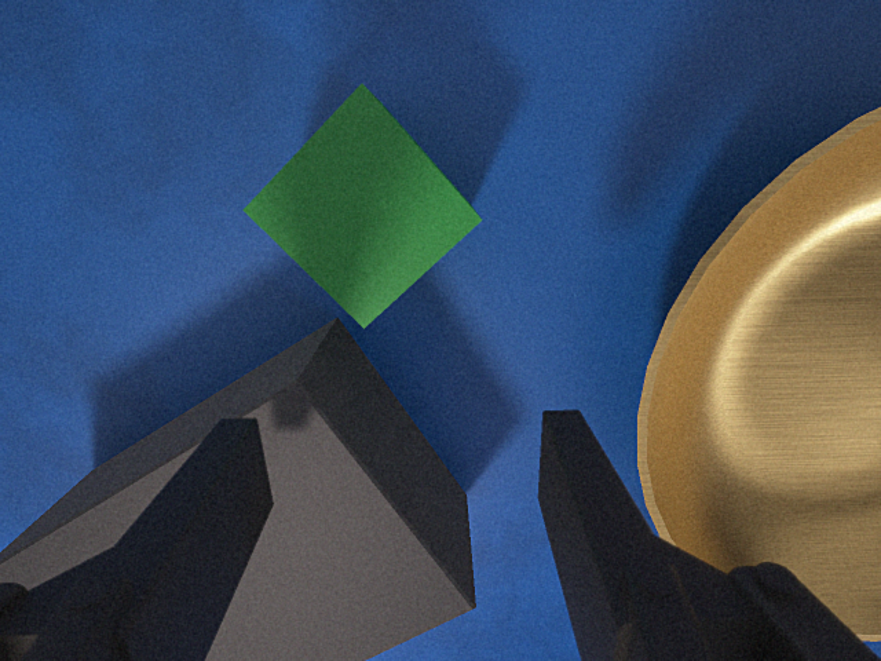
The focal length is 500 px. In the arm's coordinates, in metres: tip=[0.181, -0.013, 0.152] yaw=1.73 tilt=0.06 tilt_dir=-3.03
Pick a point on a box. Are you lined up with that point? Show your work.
Box: at (329, 528)
Spot straight below the gripper: (416, 349)
Offset right in the image ≈ -0.023 m
Offset up in the image ≈ -0.030 m
Image right, in the arm's axes = (cos(yaw), sin(yaw)) = (cos(1.73), sin(1.73)) = (-0.159, 0.987)
Image up, in the arm's axes = (-sin(yaw), cos(yaw)) = (-0.987, -0.159)
Move = offset right · image right + offset up · image up = -0.023 · (-0.159, 0.987) + (-0.030) · (-0.987, -0.159) = (0.033, -0.018) m
Goal = tip + move = (0.181, -0.013) + (0.033, -0.018) = (0.214, -0.031) m
Distance to move = √(0.033² + (-0.018)²) = 0.038 m
Lined up (within 0.02 m)? 0.038 ≥ 0.02, so no
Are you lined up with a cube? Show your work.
Cube: at (362, 208)
Spot straight below the gripper: (416, 349)
Offset right in the image ≈ -0.009 m
Offset up in the image ≈ 0.052 m
Image right, in the arm's axes = (cos(yaw), sin(yaw)) = (cos(1.73), sin(1.73)) = (-0.159, 0.987)
Image up, in the arm's axes = (-sin(yaw), cos(yaw)) = (-0.987, -0.159)
Move = offset right · image right + offset up · image up = -0.009 · (-0.159, 0.987) + 0.052 · (-0.987, -0.159) = (-0.050, -0.017) m
Goal = tip + move = (0.181, -0.013) + (-0.050, -0.017) = (0.131, -0.030) m
Distance to move = √((-0.050)² + (-0.017)²) = 0.053 m
Lined up (within 0.02 m)? 0.053 ≥ 0.02, so no
